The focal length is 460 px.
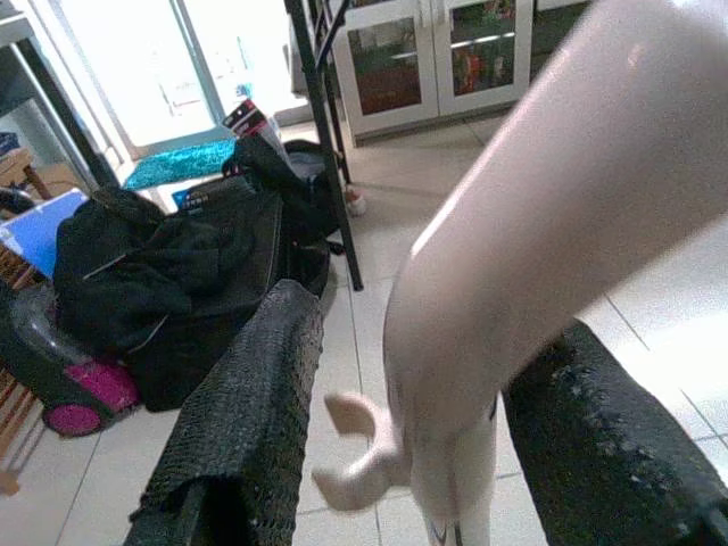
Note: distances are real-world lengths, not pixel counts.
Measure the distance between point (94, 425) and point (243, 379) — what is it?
104.0 centimetres

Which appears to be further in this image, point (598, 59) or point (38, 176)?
point (38, 176)

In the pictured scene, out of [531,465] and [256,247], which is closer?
[531,465]

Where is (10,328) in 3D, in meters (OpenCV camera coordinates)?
(-0.636, 0.109, 0.827)

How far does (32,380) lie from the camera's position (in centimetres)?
85.1

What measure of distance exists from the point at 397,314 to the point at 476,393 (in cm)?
1.7

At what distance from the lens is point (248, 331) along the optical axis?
77 mm

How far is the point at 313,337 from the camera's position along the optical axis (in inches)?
3.36

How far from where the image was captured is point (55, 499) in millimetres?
842

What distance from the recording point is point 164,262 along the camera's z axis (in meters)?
0.840

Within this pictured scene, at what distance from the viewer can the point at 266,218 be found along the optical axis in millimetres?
1023

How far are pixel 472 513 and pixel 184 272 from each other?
0.818 metres

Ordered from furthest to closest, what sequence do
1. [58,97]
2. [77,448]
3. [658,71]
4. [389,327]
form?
1. [58,97]
2. [77,448]
3. [389,327]
4. [658,71]

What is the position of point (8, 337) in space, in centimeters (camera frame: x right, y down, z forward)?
(-64.0, 12.5, 82.8)

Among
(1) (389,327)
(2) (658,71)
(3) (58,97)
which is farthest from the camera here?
(3) (58,97)

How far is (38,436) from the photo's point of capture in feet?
3.128

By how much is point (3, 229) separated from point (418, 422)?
1.039 metres

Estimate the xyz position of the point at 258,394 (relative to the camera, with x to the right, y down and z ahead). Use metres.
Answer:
(-0.014, 0.017, 0.063)

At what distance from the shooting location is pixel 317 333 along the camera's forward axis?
0.090 metres

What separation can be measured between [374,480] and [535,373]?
43 millimetres

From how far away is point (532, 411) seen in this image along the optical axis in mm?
70

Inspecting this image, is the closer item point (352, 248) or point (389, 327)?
point (389, 327)

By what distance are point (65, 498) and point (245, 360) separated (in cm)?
101.7
